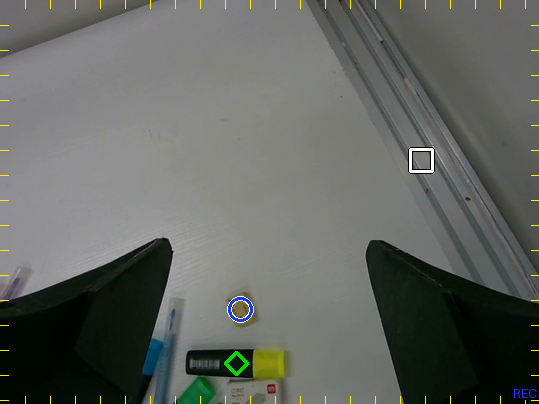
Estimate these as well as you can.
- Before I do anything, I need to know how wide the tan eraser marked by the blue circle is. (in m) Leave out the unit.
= 0.025
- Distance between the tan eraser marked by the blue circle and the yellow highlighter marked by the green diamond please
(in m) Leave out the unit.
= 0.053
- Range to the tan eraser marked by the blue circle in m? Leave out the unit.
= 0.359
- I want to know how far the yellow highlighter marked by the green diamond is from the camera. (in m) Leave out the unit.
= 0.340
